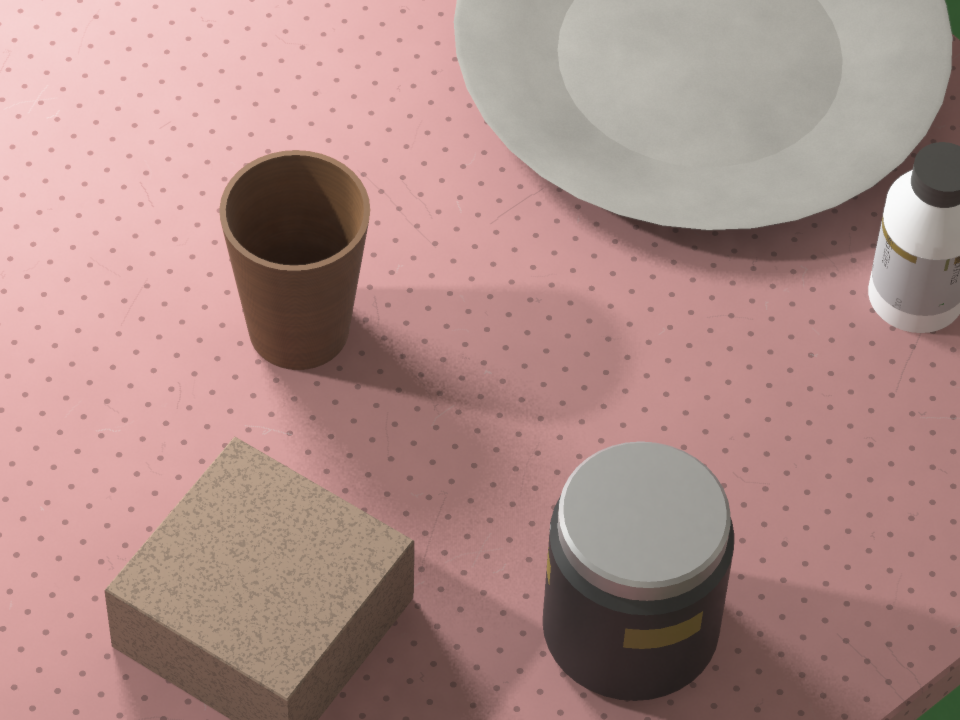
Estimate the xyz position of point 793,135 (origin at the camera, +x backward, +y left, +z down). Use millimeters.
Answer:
(-1740, -163, -117)

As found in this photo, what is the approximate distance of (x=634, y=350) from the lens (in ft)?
5.465

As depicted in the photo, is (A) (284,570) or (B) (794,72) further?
(B) (794,72)

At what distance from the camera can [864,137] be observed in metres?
1.729

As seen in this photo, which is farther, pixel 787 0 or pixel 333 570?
pixel 787 0

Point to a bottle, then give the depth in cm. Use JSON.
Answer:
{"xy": [920, 245], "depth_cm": 161.8}

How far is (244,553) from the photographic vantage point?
5.025 ft

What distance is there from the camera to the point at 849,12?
1.785 metres

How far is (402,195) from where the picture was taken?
171.7 cm

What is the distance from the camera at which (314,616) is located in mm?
1514

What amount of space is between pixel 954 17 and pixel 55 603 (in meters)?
1.618

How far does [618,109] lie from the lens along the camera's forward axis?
174.7cm

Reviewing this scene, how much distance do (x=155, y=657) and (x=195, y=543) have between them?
5.7cm

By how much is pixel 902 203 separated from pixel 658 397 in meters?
0.153

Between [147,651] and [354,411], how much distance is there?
0.174 metres

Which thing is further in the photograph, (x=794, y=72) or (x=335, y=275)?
(x=794, y=72)

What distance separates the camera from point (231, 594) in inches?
59.81

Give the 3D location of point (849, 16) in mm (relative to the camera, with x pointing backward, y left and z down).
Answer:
(-1783, -197, -183)

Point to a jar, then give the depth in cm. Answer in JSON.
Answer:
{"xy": [637, 571], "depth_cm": 147.2}
